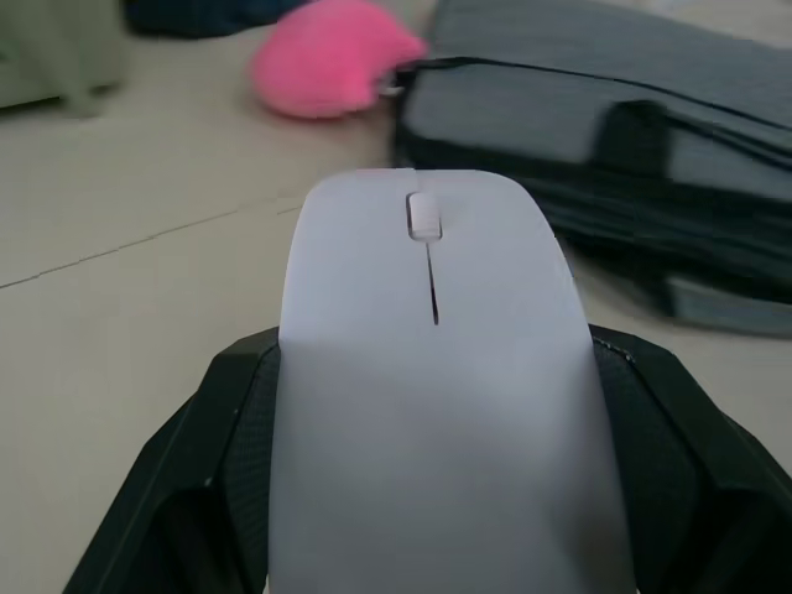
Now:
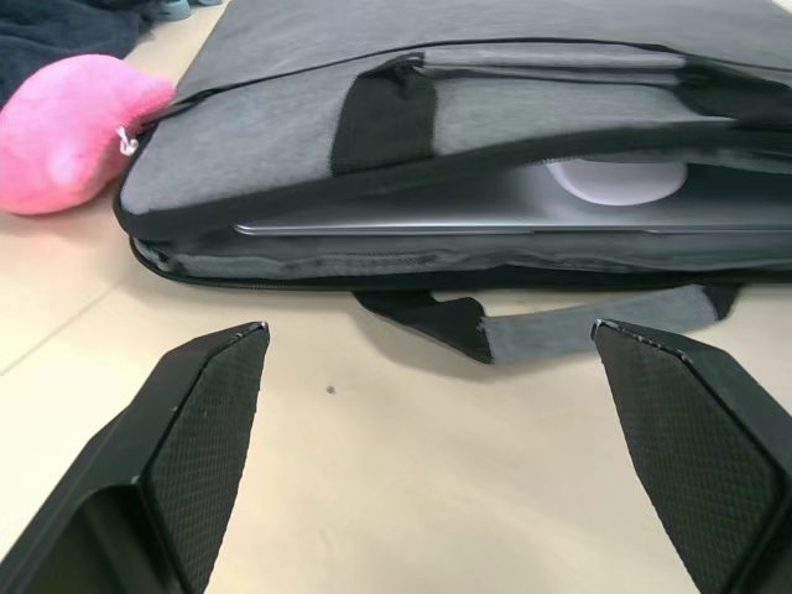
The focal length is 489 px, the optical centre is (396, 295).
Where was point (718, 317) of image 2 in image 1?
out of view
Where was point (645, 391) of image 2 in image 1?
on the gripper
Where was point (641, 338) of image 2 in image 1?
on the gripper
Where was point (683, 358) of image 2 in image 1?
on the gripper
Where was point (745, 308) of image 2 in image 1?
out of view
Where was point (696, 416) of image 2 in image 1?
on the gripper
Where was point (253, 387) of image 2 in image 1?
on the gripper
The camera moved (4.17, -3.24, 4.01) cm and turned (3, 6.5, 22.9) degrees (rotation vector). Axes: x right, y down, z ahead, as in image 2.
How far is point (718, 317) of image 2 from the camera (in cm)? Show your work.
In image 1: out of view, so can't triangulate
Depth by eye ≈ 19.3 cm
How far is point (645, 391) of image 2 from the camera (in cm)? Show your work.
In image 1: it moves with the camera, so can't triangulate
Depth by eye ≈ 8.2 cm
